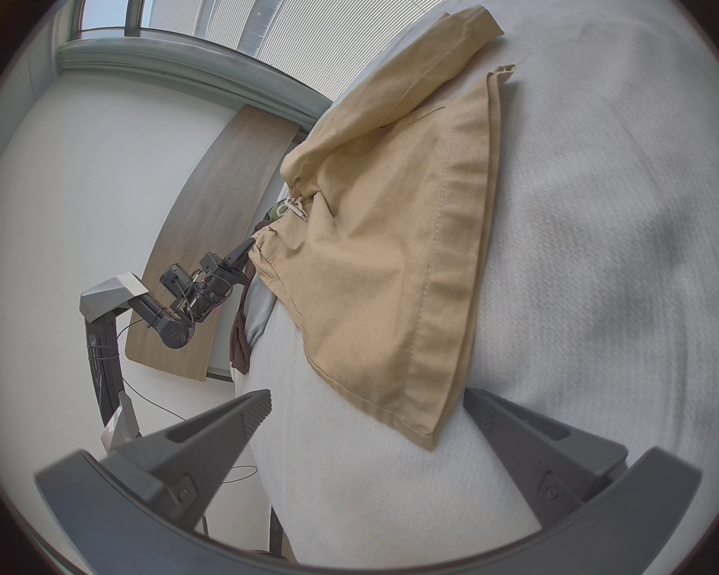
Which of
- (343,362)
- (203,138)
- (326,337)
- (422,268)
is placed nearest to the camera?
(422,268)

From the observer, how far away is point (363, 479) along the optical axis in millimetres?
94

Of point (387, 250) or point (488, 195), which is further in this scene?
point (387, 250)

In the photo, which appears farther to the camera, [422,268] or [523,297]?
[422,268]

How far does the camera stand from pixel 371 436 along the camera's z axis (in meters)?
0.102

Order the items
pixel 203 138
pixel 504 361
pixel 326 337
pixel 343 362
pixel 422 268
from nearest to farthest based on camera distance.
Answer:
pixel 504 361 → pixel 422 268 → pixel 343 362 → pixel 326 337 → pixel 203 138

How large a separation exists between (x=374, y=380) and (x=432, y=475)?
0.052 m

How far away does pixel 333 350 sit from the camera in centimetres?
13.5

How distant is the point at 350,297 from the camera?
0.465 feet

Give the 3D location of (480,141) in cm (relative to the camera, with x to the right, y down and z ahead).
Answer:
(6.1, -7.4, 8.2)

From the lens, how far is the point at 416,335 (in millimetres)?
85

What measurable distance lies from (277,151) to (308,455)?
52.85 inches

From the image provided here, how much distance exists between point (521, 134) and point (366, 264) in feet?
0.391

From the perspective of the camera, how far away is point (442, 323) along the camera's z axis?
0.260 feet

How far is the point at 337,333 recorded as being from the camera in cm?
14.0

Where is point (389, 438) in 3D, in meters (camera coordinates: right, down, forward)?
(0.015, 0.078, 0.093)

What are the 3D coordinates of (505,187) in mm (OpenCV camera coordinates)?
(68, -47, 78)

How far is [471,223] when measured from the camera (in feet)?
0.264

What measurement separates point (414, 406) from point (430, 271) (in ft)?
0.198

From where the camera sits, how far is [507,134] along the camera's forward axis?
80 millimetres

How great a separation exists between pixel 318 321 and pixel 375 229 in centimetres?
8.2

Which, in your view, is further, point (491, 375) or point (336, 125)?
point (336, 125)

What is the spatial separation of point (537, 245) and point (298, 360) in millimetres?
224
